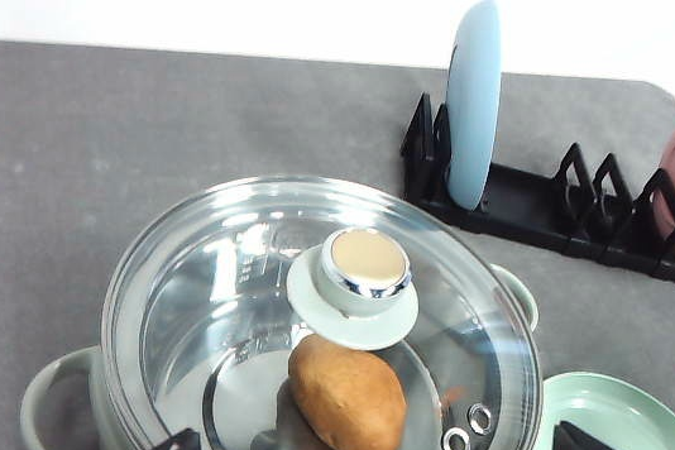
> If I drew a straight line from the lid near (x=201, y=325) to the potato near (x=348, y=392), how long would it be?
approximately 0.108 meters
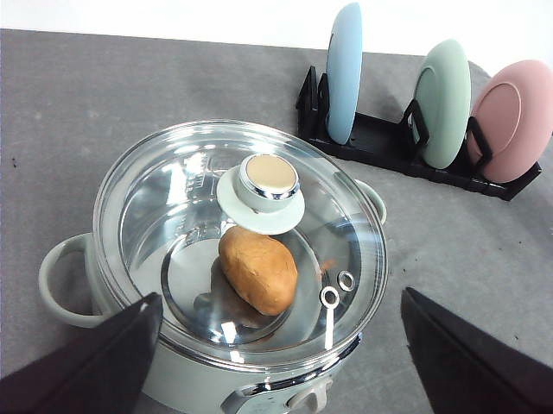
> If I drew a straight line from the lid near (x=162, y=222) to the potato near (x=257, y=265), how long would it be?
approximately 0.106 meters
